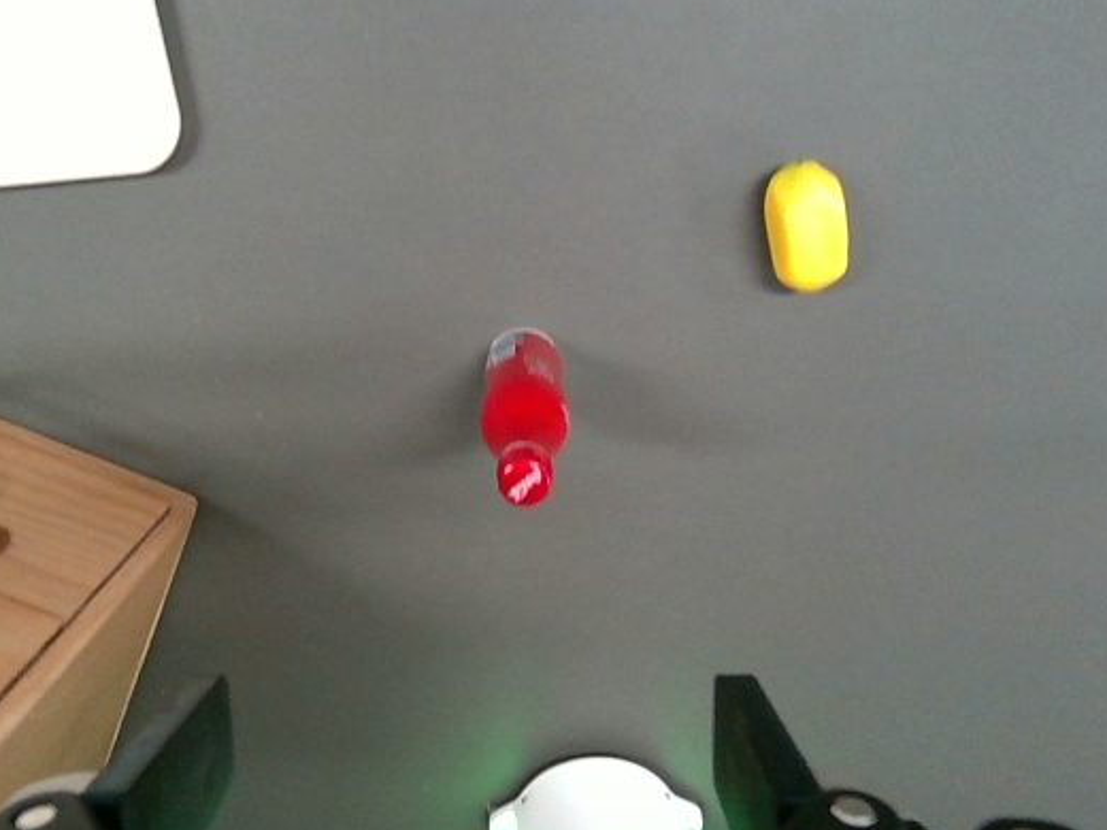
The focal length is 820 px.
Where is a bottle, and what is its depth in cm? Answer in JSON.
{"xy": [526, 424], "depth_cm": 44.6}
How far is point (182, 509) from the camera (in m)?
0.600
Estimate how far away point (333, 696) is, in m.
0.690
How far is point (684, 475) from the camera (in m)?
0.613
